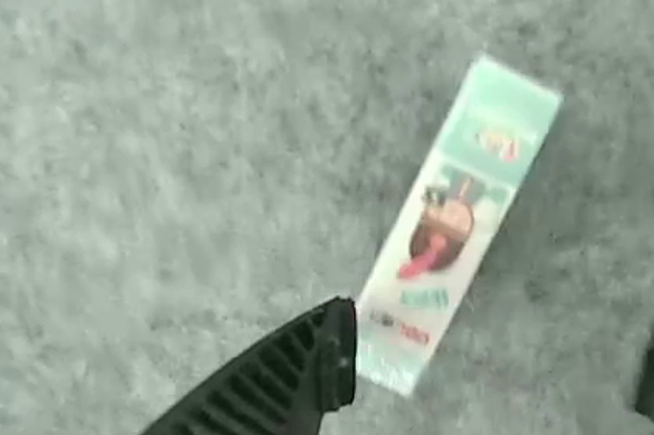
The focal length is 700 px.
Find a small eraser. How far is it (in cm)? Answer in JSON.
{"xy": [497, 123], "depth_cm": 12.9}
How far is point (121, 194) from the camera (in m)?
0.140
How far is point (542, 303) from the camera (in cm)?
14.3
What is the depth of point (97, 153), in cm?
13.9
